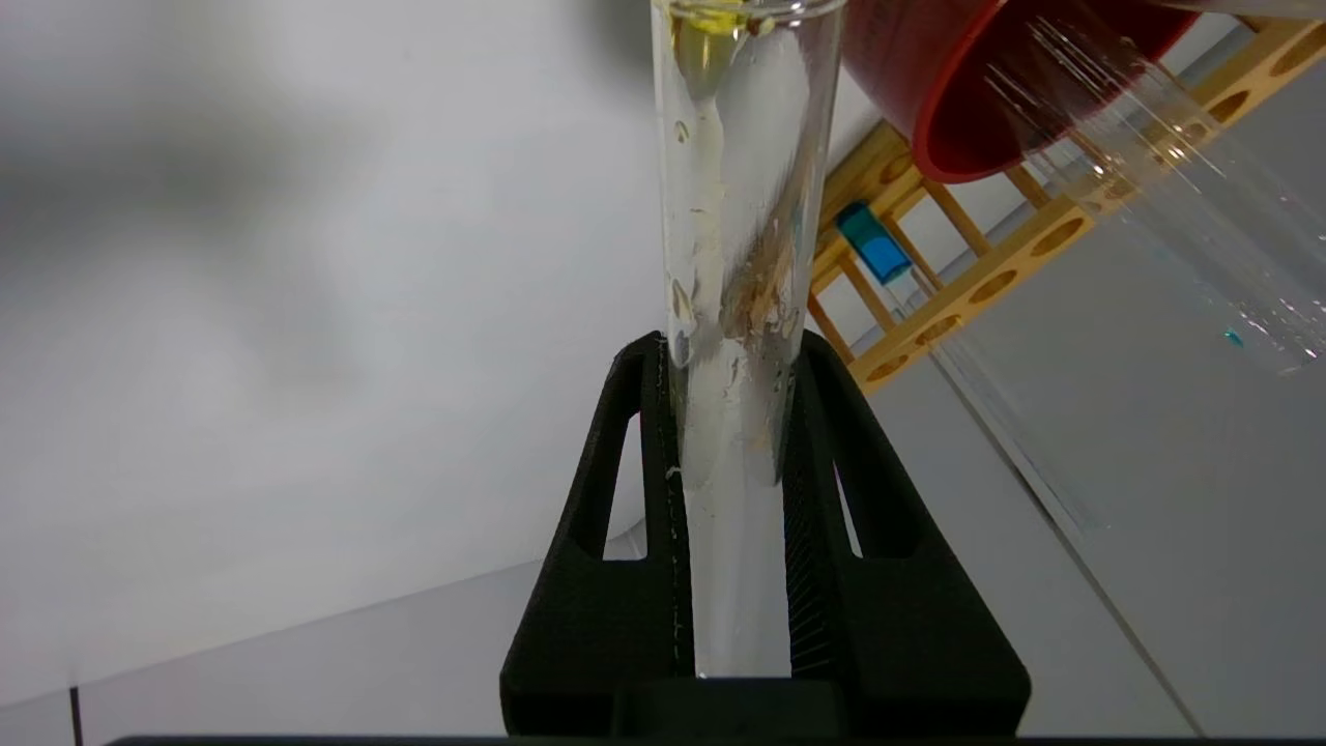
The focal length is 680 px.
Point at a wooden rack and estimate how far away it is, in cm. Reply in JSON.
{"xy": [876, 177], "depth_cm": 31.1}
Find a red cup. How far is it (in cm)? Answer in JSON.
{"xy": [923, 45], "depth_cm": 13.6}
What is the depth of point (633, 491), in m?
0.631
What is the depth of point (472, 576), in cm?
64.5
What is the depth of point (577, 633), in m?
0.081
